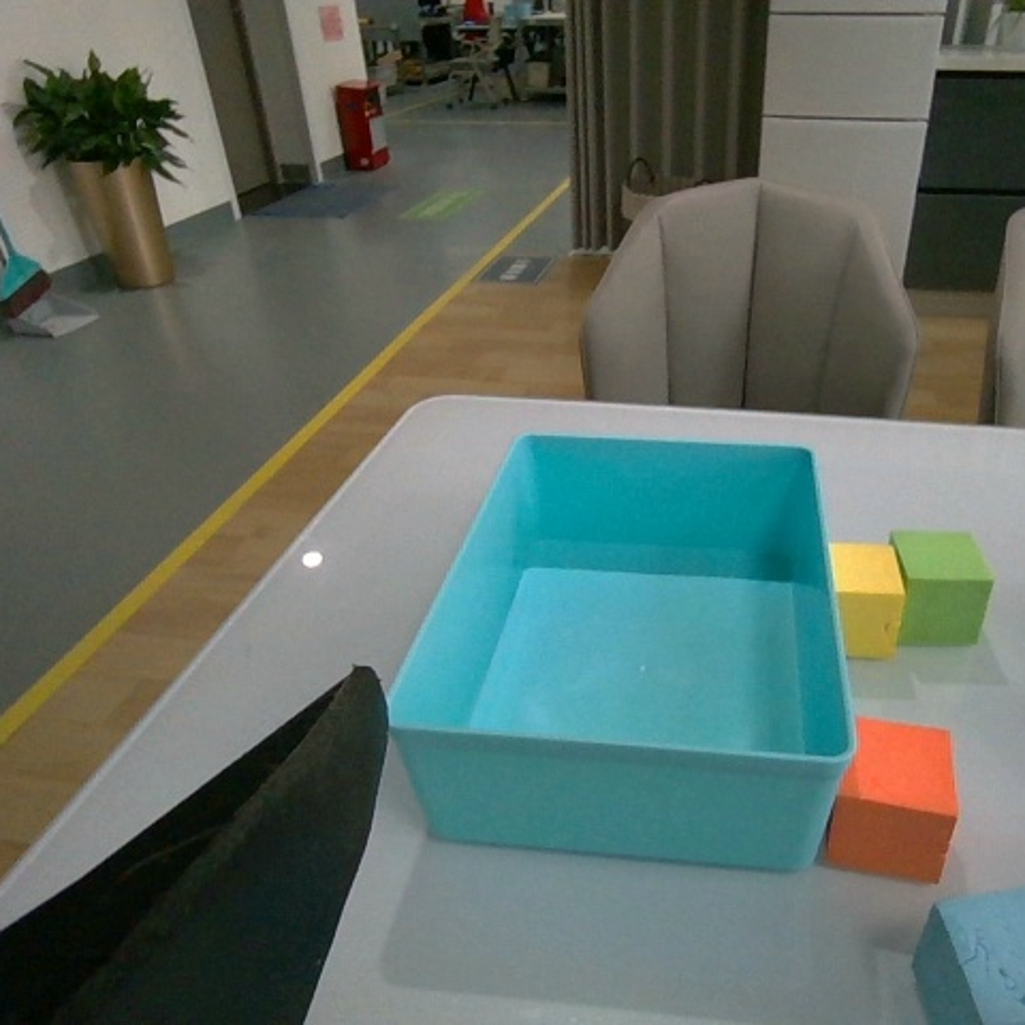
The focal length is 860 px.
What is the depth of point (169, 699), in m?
0.582
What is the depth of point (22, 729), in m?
1.523
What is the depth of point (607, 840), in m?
0.465
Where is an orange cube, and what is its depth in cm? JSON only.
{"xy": [897, 793], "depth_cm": 43.6}
